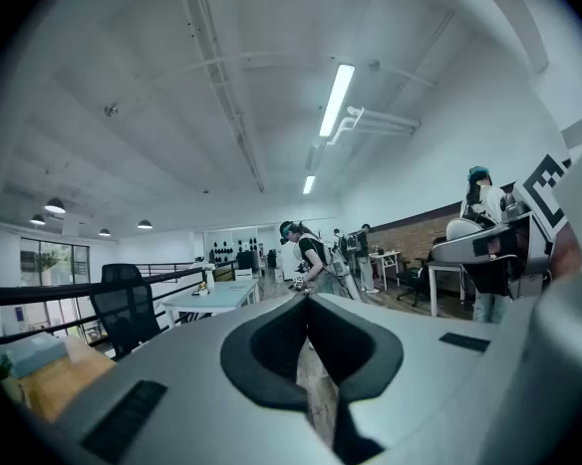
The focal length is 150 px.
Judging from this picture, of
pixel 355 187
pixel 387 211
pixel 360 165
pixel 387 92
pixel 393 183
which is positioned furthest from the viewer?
pixel 355 187

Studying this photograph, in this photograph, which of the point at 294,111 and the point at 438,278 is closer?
the point at 438,278

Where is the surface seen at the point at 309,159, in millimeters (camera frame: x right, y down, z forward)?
(354, -1445, 2768)

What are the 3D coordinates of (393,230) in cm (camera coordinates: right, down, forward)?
(236.4, -1.8, 305.9)

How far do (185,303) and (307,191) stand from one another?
421.0 cm

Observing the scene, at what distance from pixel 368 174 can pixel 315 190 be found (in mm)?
2373

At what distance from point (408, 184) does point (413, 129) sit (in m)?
1.045

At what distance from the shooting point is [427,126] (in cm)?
156.8

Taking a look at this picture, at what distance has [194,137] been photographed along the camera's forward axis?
8.366ft

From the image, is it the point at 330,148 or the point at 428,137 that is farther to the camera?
the point at 330,148

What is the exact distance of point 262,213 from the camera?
5.628 meters

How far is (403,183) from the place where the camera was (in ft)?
8.063

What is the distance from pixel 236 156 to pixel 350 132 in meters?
2.748

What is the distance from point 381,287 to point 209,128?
5033mm

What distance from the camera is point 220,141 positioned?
283.6 centimetres

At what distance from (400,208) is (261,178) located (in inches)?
155.92

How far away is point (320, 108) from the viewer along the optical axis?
208.7 centimetres

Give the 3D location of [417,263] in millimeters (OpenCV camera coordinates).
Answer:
(2512, 668, 2440)

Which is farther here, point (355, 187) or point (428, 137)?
point (355, 187)

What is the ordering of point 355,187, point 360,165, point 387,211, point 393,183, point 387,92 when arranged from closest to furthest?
1. point 387,92
2. point 393,183
3. point 387,211
4. point 360,165
5. point 355,187

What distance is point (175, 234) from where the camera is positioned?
521.4 cm

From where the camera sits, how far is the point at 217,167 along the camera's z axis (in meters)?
3.801

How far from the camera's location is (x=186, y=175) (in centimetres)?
388.9
